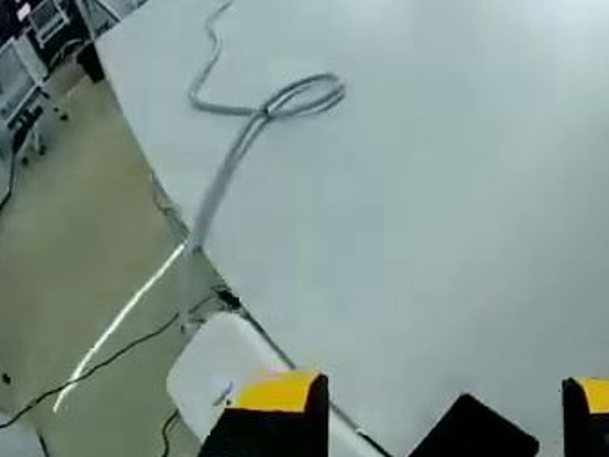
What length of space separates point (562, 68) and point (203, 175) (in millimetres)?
328

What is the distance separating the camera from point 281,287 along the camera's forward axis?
237 millimetres

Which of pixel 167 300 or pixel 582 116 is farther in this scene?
pixel 167 300

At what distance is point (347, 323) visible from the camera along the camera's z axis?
0.210 metres

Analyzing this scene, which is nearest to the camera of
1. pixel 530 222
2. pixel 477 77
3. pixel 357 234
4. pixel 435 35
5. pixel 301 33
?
pixel 530 222

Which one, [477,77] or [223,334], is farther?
[477,77]

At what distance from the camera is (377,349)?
196 mm

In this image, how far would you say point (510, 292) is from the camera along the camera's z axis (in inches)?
7.16

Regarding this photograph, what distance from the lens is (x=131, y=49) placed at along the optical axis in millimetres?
615

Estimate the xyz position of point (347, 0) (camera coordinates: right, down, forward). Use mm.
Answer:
(35, -291, 431)

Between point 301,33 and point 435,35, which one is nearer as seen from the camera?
point 435,35

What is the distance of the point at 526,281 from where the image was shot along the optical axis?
0.181 meters

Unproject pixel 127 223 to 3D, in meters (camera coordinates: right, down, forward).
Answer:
(-0.818, -0.006, 1.598)

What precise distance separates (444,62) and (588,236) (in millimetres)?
204

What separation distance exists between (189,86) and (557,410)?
468mm

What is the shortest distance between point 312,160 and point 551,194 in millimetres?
173

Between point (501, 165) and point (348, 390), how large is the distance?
172 mm

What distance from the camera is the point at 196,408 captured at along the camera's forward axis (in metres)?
0.206

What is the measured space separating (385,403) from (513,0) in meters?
0.430

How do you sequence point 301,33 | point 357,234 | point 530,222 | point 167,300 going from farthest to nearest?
1. point 167,300
2. point 301,33
3. point 357,234
4. point 530,222

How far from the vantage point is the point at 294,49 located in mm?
392

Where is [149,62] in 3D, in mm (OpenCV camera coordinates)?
(-267, -244, 533)

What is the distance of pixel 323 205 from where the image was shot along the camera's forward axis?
0.258 m
